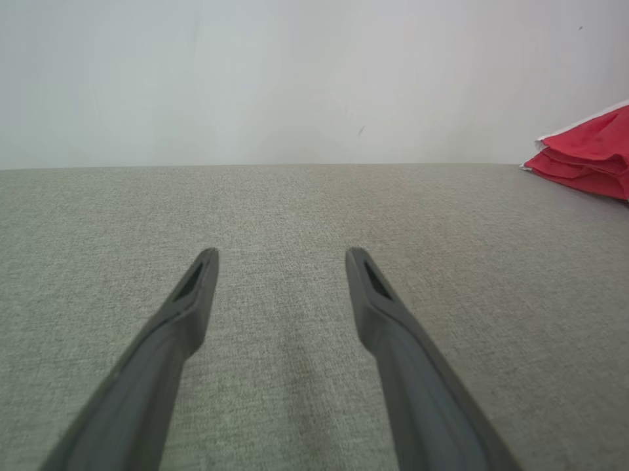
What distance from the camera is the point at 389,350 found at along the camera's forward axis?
7.3 cm

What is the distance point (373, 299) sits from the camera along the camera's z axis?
81 mm

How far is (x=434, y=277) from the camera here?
19.4 cm

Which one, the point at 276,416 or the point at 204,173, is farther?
the point at 204,173

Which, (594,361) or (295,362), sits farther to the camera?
(594,361)

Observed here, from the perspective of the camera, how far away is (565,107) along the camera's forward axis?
23.92 inches

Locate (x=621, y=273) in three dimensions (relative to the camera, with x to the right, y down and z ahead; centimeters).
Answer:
(20.7, 2.6, 23.0)

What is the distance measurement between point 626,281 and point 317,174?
0.24m

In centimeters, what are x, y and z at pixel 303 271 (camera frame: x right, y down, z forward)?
(-0.7, 2.0, 18.1)

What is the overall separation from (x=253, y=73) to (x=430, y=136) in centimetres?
31.2

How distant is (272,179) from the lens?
0.29m

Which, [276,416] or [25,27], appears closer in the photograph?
[276,416]

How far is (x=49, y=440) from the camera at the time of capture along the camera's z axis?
0.314 feet

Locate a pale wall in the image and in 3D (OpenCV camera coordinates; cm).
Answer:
(252, 78), at (-8.3, -21.2, 41.7)

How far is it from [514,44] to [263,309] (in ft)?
1.94

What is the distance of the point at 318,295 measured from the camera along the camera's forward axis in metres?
0.17

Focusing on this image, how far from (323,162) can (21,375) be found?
459mm

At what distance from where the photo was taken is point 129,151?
41.2 cm
